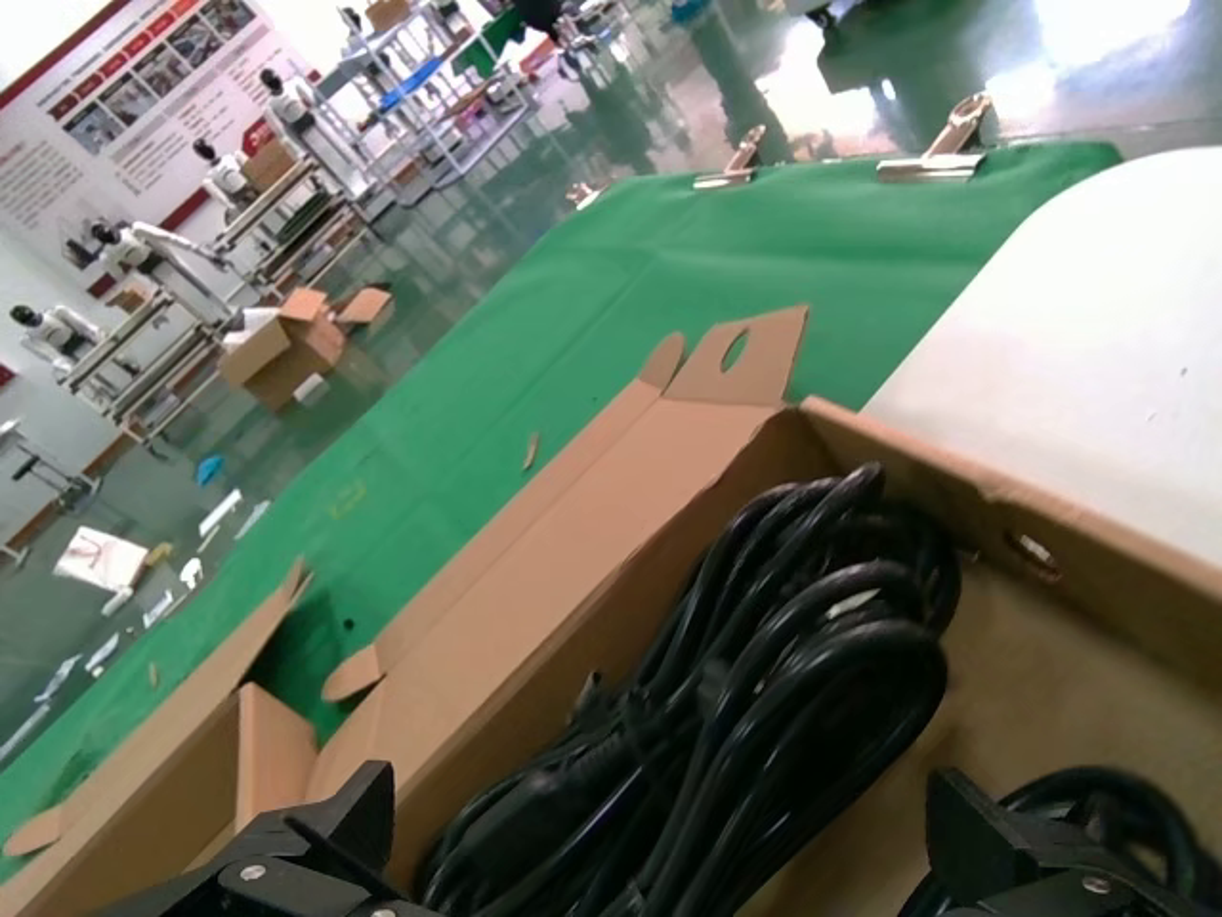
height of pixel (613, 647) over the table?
About 31 mm.

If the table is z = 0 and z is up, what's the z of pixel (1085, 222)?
About 0 mm.

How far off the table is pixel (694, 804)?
About 72 mm.

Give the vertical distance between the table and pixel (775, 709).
About 85 mm.

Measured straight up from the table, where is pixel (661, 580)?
About 36 mm.

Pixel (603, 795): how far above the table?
About 47 mm.

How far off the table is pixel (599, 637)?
About 37 mm.

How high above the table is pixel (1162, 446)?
About 0 mm.

